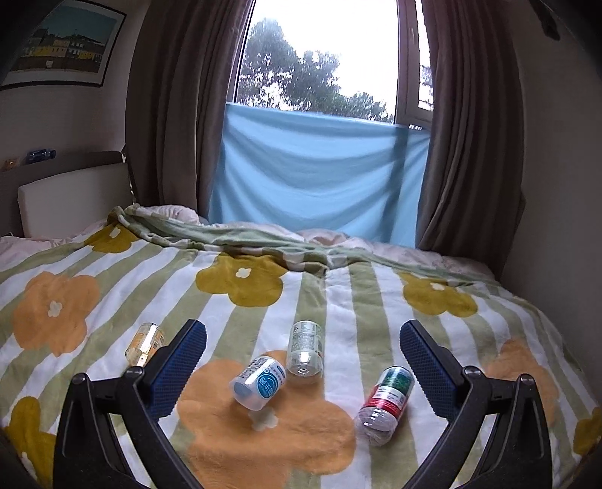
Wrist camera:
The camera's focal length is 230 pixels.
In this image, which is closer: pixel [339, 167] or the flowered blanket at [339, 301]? The flowered blanket at [339, 301] is the nearer one.
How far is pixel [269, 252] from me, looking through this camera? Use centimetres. Roughly 69.3 cm from the viewpoint.
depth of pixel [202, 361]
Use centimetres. Maybe 36.0 cm.
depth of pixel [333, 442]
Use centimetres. I'd estimate 24.6 cm.
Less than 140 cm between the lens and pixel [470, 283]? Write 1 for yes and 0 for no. 1
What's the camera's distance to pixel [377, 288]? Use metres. I'd say 0.574 m.
